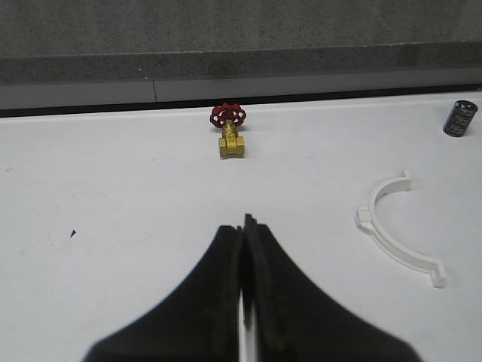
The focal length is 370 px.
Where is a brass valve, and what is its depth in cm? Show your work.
Pixel: (227, 116)
Edges: (228, 104), (228, 154)
Apparent size = 154 - 104 = 50 px
Actual size: about 7.3 cm
Distance = focal length * actual size / apparent size = 370 * 7.3 / 50 = 54.0 cm
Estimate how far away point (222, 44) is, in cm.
54.1
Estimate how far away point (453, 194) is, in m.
0.456
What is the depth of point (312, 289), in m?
0.080
